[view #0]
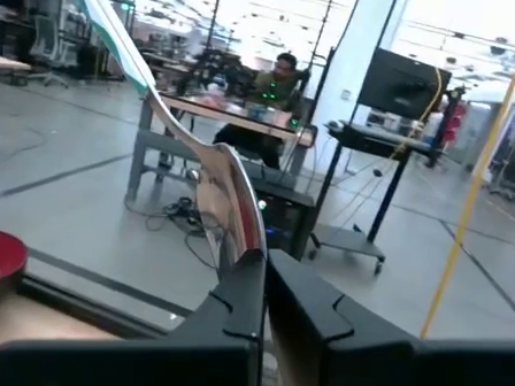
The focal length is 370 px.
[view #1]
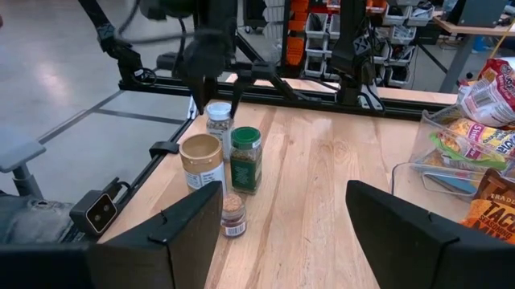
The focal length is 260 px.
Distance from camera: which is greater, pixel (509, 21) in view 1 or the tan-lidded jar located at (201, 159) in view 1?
pixel (509, 21) in view 1
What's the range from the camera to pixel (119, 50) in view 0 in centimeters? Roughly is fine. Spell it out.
twelve centimetres
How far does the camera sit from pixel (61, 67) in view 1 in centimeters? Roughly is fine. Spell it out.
three hundred twenty-five centimetres
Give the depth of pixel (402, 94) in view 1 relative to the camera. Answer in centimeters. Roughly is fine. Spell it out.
seventy-four centimetres
